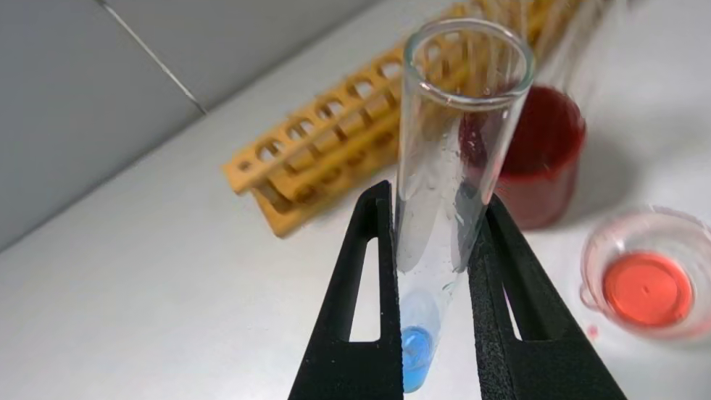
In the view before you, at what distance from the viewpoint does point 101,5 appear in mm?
458

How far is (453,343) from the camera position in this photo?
0.34 m

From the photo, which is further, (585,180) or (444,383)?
(585,180)

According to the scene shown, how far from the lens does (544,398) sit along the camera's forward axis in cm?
6.7

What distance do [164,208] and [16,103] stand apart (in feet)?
0.55

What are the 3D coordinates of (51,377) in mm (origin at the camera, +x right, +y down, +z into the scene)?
(-292, 171, 464)

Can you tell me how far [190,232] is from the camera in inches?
19.45

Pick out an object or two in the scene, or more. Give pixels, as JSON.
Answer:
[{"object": "tube", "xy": [462, 137]}]

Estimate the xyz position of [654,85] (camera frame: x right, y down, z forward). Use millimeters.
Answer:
(261, -100, 390)

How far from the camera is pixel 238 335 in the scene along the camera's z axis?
1.358ft

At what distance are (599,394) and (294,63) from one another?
0.55 m

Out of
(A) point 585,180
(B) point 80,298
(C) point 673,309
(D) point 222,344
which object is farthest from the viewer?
(B) point 80,298

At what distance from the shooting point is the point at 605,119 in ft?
1.29

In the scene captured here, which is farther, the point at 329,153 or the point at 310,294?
the point at 329,153

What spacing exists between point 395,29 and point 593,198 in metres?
0.30

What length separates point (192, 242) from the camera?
486 mm

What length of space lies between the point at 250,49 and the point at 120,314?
0.32m

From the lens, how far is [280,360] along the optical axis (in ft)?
1.27
